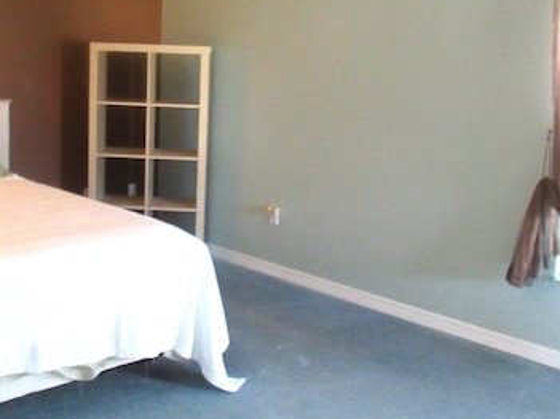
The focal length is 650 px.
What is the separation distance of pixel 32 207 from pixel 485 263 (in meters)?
2.13

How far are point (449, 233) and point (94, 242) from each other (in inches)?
73.5

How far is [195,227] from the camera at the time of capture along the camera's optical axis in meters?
4.28

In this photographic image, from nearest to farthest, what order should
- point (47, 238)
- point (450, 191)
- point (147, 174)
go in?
point (47, 238) < point (450, 191) < point (147, 174)

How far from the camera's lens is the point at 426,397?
2692mm

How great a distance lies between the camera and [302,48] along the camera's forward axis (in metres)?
3.79

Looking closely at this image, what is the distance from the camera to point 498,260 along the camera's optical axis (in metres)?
3.21

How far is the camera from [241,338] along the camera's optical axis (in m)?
3.09

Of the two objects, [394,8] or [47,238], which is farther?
[394,8]

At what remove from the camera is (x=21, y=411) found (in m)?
2.27

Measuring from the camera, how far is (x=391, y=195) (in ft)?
11.6

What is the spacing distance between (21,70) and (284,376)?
2.50 meters

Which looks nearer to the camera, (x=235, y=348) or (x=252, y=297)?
(x=235, y=348)

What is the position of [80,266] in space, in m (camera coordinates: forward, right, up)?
(2.11, -0.67, -0.19)

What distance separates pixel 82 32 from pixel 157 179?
1.20 m

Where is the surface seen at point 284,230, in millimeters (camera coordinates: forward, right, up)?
(4034, 22, -123)

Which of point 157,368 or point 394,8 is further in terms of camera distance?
point 394,8

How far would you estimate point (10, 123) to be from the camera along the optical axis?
385 centimetres

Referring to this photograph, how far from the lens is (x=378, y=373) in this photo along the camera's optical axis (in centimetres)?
286

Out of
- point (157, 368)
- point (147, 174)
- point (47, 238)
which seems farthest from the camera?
point (147, 174)

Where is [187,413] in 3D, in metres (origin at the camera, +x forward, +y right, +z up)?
(2.38, -0.34, -0.74)

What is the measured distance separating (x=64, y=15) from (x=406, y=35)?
2.17 m

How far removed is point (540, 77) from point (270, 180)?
5.50 feet
